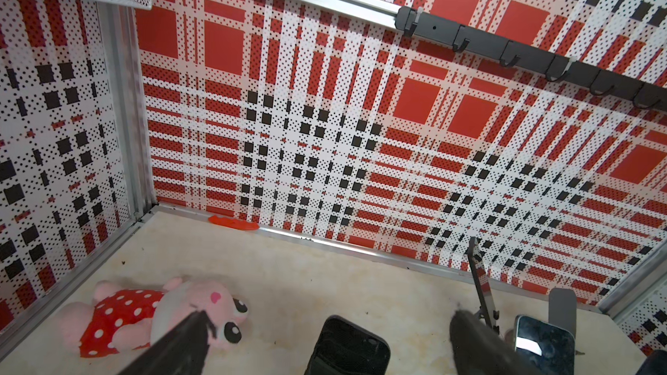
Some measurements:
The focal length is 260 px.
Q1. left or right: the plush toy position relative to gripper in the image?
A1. left

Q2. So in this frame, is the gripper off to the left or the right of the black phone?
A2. left

